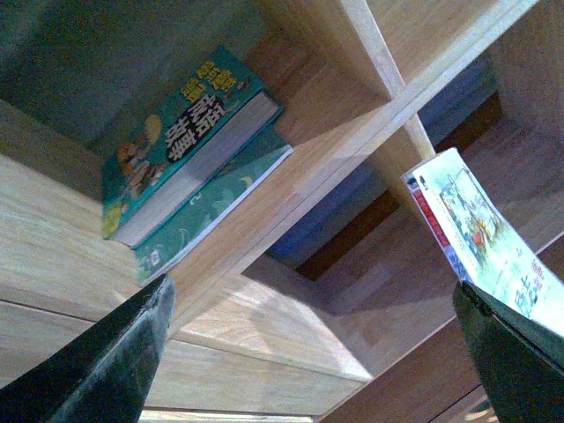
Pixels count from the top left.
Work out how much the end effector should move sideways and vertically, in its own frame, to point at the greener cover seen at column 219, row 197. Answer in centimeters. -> Aligning the claw with the greener cover seen at column 219, row 197 in gripper coordinates takes 8 centimeters left and 11 centimeters down.
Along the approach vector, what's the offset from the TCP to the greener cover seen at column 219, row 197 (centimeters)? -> Moving straight along its axis, the tool tip reaches the level of the greener cover seen at column 219, row 197 after 27 centimeters.
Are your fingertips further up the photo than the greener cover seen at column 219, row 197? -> No.
